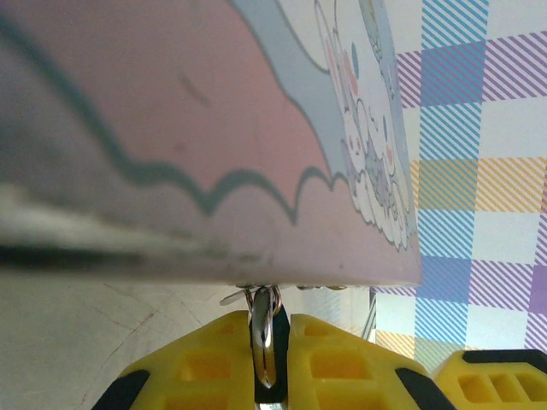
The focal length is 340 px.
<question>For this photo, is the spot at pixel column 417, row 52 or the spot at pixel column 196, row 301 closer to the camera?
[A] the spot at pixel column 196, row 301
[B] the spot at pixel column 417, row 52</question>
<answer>[A]</answer>
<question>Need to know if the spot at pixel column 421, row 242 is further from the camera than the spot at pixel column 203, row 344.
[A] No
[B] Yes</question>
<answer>[B]</answer>
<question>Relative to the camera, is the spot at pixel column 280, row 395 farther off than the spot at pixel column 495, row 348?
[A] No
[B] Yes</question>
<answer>[A]</answer>
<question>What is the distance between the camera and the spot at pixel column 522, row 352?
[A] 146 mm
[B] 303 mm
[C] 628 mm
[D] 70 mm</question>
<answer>[A]</answer>
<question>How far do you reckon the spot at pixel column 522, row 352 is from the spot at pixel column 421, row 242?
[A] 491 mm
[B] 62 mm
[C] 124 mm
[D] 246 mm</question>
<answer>[A]</answer>
